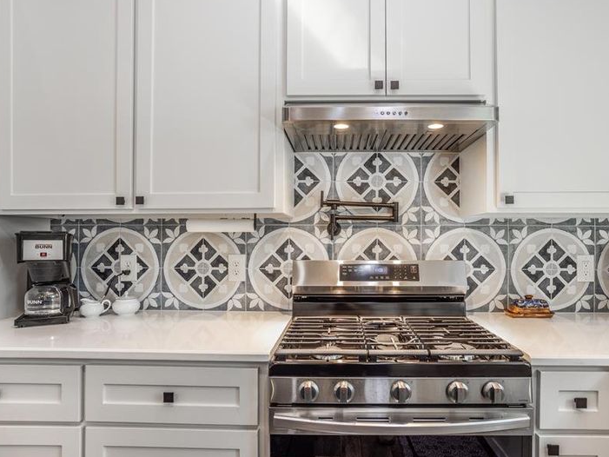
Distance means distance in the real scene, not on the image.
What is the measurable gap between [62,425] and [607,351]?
1730mm

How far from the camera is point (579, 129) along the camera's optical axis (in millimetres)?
1494

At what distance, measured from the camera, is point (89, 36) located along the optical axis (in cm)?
167

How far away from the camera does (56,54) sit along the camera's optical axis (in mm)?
1688

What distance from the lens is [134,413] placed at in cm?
130

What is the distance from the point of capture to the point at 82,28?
66.1 inches

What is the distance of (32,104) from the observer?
1695 millimetres

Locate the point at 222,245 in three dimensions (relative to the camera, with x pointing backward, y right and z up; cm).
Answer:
(-197, -39, -8)

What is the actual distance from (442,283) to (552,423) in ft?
2.31

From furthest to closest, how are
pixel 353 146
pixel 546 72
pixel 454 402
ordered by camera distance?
pixel 353 146
pixel 546 72
pixel 454 402

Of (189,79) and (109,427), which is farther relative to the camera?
(189,79)

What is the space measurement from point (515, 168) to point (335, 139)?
2.36ft

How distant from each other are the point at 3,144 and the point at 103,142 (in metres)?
0.42

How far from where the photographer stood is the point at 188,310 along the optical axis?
6.52ft

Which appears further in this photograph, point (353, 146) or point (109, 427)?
point (353, 146)

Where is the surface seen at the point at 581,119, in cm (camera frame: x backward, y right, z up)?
(-149, 105, 41)

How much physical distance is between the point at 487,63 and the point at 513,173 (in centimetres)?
43

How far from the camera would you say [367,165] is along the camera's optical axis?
6.27 feet

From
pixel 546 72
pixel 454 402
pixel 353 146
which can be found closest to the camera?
pixel 454 402

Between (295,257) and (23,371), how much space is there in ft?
3.58

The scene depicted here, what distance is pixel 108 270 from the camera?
2.02 meters

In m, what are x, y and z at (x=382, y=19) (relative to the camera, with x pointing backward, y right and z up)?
(-1.57, 0.30, 0.80)

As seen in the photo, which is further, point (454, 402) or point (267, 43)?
point (267, 43)
